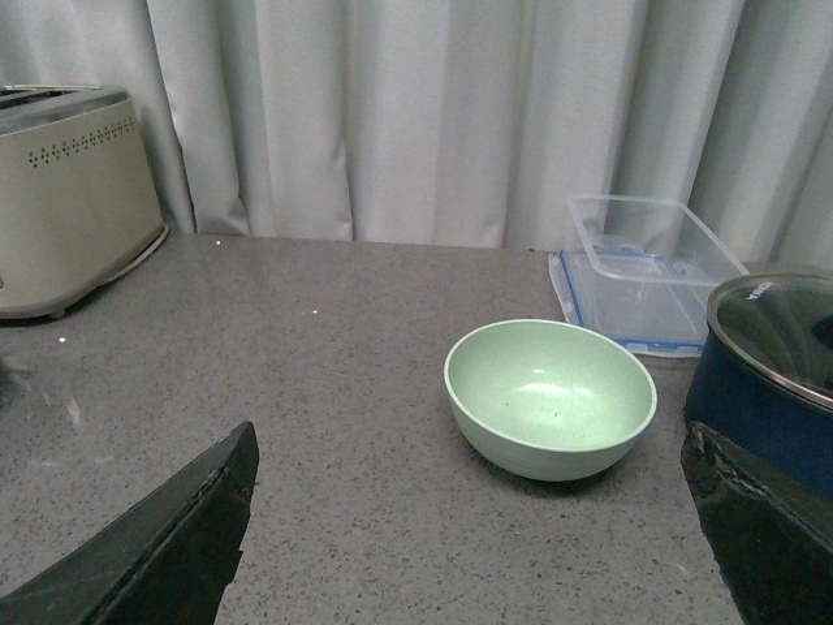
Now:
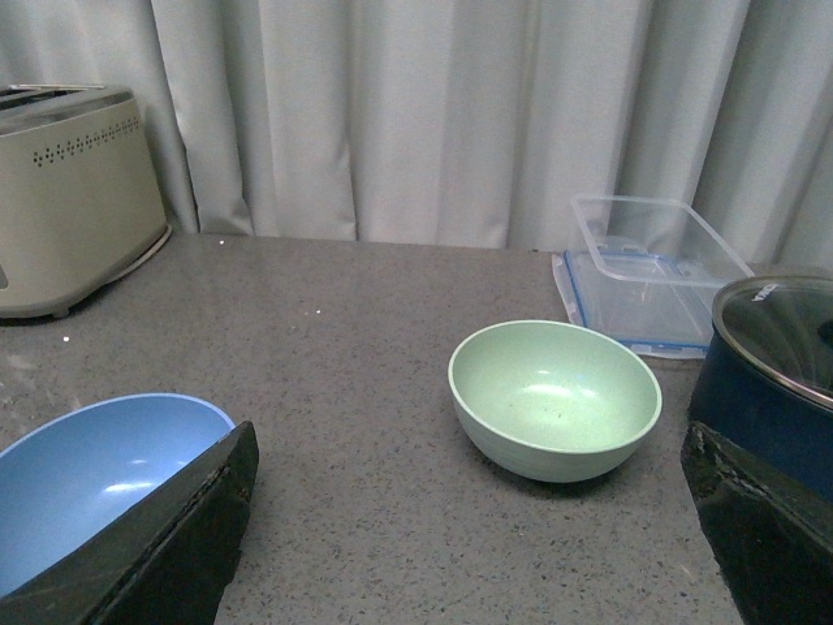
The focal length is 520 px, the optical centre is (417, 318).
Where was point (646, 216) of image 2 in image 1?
[642, 216]
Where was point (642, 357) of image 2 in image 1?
[637, 356]
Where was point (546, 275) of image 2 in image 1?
[542, 274]
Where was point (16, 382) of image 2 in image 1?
[12, 383]
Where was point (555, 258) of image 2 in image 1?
[551, 257]
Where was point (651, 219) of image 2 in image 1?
[647, 218]
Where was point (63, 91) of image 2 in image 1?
[58, 92]
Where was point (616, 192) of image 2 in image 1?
[612, 191]
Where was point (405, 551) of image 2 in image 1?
[401, 550]
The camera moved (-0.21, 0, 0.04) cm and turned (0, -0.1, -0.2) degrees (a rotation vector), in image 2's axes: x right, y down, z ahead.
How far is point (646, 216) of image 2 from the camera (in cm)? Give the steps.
Same point in image 1: (642, 216)
Lens distortion: small
Without the rotation = (642, 216) rotated by (0, 0.1, 0.2) degrees = (643, 217)
Shift in x = 643 - 646 = -3 px, too small to triangulate
Depth by eye ≈ 62.1 cm
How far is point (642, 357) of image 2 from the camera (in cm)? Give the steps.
Same point in image 1: (637, 356)
Lens distortion: small
Without the rotation = (637, 356) rotated by (0, 0.1, 0.2) degrees = (638, 357)
Shift in x = 638 - 642 = -4 px, too small to triangulate
Depth by eye ≈ 45.7 cm
